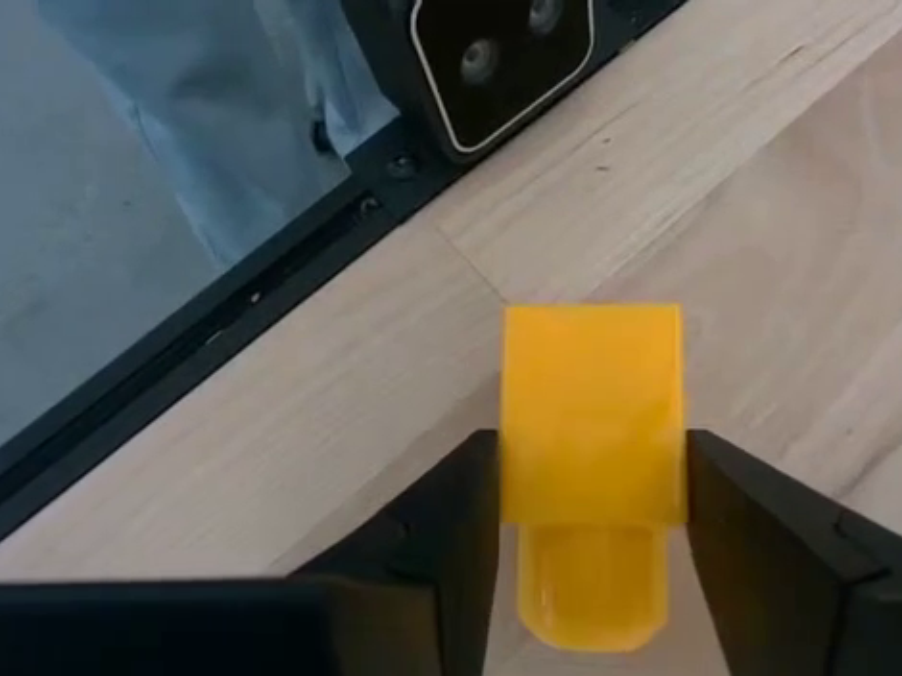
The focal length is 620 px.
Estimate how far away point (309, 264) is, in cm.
15.0
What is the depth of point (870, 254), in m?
0.14
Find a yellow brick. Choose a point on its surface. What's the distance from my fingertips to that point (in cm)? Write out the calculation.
Where the fingertips would meet: pixel (593, 456), depth ~ 10.9 cm
Yellow brick: pixel (592, 411), depth ~ 10.5 cm
Ahead = object depth - fingertip depth = 10.5 - 10.9 = -0.4 cm
Right of the fingertips ~ 0.0 cm
Down from the fingertips ~ -0.8 cm
Total distance = sqrt(ahead**2 + right**2 + down**2) = sqrt((-0.4)**2 + 0.0**2 + (-0.8)**2) = 0.9 cm
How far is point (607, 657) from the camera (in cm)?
12.0
